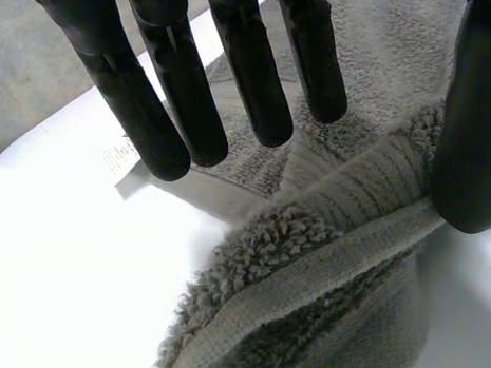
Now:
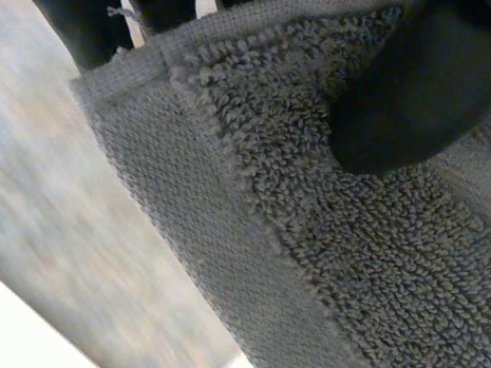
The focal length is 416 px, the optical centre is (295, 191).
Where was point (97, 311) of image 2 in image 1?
out of view
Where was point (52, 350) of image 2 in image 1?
out of view
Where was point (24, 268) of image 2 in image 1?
out of view
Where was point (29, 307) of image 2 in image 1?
out of view
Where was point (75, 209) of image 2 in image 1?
out of view
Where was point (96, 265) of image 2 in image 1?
out of view
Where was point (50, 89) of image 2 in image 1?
out of view
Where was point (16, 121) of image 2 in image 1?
out of view
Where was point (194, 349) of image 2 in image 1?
[17, 87]
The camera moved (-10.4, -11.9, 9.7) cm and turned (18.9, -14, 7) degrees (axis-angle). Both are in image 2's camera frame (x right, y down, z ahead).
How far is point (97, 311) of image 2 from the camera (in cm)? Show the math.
In image 1: out of view, so can't triangulate
Depth by eye ≈ 54.5 cm
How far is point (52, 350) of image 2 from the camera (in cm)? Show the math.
In image 1: out of view, so can't triangulate
Depth by eye ≈ 49.7 cm
